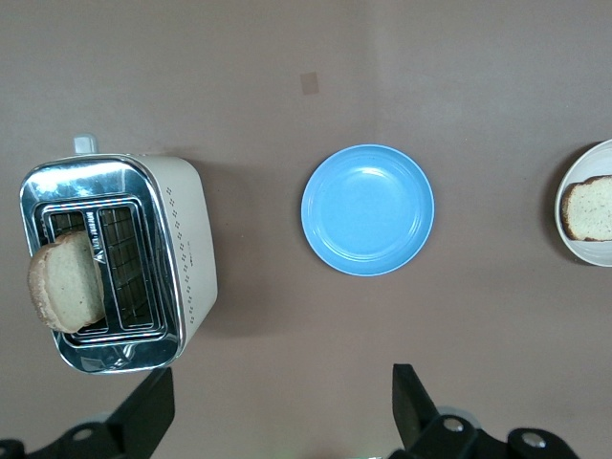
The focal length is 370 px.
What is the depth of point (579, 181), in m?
0.56
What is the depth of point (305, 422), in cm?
64.6
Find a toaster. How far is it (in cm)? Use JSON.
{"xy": [139, 205], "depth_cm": 38.9}
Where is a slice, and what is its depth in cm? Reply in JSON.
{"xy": [64, 279], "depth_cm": 38.1}
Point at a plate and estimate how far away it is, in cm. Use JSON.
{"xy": [368, 196], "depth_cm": 56.1}
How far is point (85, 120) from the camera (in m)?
0.54
